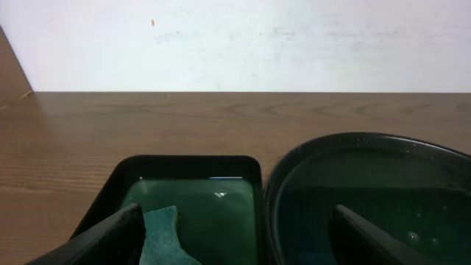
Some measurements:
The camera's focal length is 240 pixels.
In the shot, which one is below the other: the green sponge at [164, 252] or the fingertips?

the green sponge at [164, 252]

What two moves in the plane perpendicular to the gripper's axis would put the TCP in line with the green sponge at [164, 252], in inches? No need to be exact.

3 in left; 5 in down

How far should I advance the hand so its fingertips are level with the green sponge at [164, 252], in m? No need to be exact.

0.08 m

